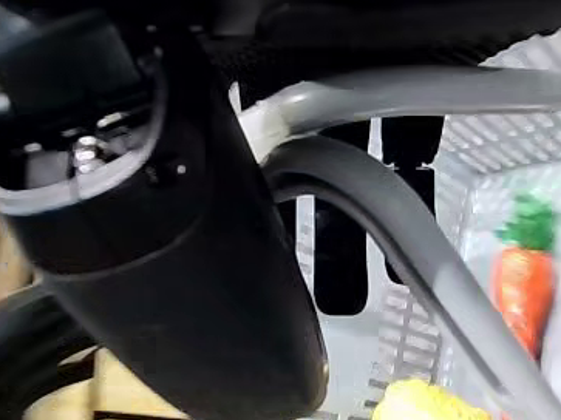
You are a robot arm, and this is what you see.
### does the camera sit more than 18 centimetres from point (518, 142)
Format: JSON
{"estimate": true}

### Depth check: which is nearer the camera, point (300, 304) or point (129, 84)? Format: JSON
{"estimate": "point (129, 84)"}

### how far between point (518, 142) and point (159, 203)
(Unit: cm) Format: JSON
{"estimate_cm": 34.3}

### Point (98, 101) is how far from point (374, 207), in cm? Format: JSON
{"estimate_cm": 4.7}

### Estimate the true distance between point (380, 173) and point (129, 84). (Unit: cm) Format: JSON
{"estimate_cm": 4.5}

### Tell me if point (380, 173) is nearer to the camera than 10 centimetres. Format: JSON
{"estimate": true}

